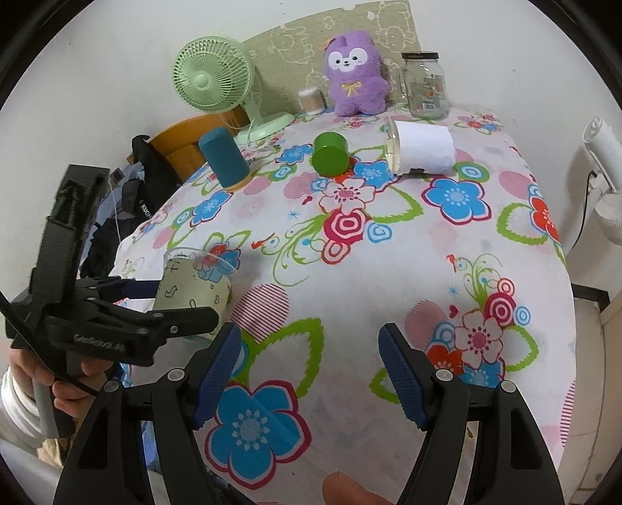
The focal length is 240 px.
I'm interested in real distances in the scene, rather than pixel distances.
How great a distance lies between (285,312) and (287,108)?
0.651m

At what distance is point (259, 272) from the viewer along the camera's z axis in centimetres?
23.9

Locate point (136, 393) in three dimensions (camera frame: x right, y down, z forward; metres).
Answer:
(-0.063, 0.047, 0.060)

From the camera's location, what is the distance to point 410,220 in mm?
218

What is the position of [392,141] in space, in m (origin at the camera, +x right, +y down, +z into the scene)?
(0.105, -0.158, 0.263)

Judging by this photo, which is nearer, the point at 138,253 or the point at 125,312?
the point at 125,312

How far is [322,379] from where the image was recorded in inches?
6.07

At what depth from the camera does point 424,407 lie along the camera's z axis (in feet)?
0.204

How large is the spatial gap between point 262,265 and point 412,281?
147 mm

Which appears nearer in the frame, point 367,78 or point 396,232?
point 396,232

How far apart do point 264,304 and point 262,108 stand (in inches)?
26.92

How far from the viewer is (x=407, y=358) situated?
8.4 cm

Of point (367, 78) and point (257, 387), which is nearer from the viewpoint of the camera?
point (257, 387)

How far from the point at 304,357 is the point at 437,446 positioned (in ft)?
0.437

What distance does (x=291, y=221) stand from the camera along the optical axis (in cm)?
27.3

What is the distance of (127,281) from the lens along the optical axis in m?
0.185

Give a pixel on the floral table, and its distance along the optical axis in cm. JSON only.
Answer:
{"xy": [447, 249], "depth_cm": 18.5}

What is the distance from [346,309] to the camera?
0.183 metres
